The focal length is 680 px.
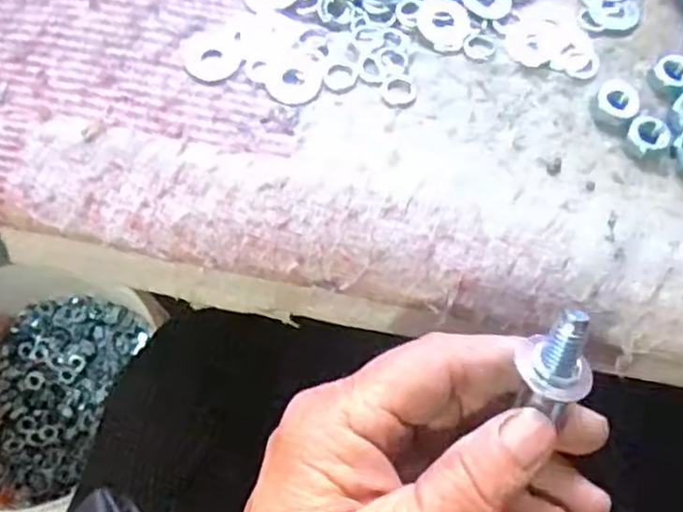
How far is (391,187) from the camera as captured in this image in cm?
24.6

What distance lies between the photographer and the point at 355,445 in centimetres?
17.7

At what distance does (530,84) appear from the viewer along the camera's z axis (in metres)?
0.27

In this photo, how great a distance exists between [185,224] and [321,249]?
5.0cm

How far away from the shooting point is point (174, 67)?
0.879 feet

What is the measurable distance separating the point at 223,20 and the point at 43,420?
1.534ft

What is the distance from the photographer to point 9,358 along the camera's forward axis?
0.62 metres

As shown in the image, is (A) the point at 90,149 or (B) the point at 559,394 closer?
(B) the point at 559,394

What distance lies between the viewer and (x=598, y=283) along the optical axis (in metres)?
0.24

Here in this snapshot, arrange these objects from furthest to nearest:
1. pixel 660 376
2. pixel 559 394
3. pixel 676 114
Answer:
pixel 676 114
pixel 660 376
pixel 559 394

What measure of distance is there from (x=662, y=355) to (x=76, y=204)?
21.1cm

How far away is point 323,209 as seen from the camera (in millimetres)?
241

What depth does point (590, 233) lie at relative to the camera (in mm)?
243

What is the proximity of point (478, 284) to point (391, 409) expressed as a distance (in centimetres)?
7.2

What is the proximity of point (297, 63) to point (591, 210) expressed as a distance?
5.00 inches

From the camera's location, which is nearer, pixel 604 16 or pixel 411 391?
pixel 411 391

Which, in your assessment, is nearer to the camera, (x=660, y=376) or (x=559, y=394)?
(x=559, y=394)

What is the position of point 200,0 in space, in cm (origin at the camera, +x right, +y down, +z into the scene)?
(-6.0, -10.8, 28.6)

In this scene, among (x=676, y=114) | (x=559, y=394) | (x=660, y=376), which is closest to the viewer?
(x=559, y=394)

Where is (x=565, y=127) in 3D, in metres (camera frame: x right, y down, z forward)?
(0.088, -0.050, 0.267)

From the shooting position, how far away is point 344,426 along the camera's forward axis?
178 mm

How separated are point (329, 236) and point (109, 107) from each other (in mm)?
97

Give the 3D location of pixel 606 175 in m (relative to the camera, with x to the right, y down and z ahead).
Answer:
(0.100, -0.030, 0.258)
